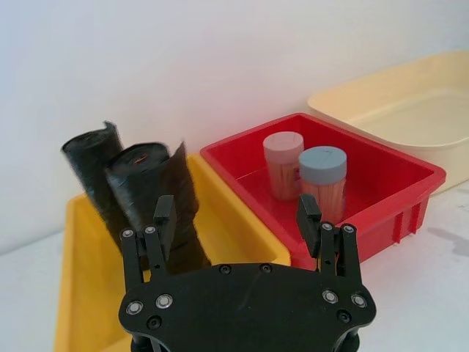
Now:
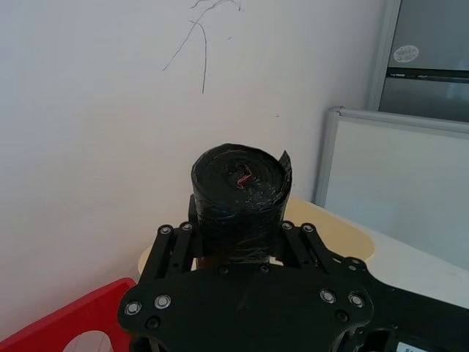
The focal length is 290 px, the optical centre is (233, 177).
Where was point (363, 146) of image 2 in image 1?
out of view
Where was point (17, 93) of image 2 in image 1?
out of view
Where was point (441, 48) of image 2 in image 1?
out of view
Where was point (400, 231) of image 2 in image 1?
out of view
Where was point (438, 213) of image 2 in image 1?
out of view
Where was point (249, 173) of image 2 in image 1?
moved
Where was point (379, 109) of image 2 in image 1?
out of view
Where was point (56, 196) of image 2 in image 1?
[233, 36]
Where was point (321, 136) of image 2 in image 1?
out of view
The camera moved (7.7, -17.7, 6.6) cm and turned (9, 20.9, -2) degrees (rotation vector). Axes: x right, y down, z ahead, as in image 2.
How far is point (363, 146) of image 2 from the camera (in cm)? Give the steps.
Same point in image 1: out of view, so can't triangulate
Depth by eye: about 79.8 cm
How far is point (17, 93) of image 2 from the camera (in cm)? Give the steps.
Same point in image 1: out of view, so can't triangulate
Depth by eye: about 31.3 cm
